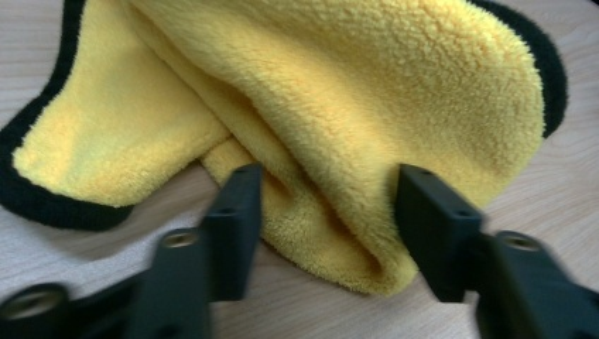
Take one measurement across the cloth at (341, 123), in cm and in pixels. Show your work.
Physical span: about 17.8 cm
Edge pixels: (79, 38), (512, 179)
Apparent span = sqrt((512 - 79)^2 + (179 - 38)^2) = 455 px
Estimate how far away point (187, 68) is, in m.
0.112
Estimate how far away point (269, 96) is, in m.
0.091
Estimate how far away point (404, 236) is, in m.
0.092
